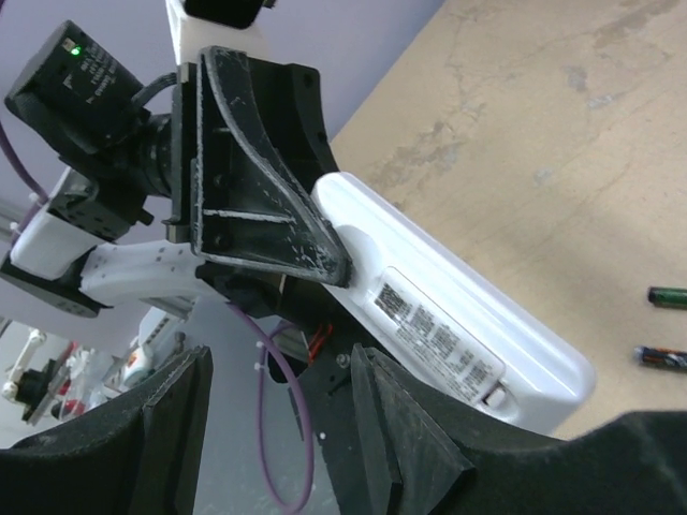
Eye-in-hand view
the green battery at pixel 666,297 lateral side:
Right.
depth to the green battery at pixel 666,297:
26 centimetres.
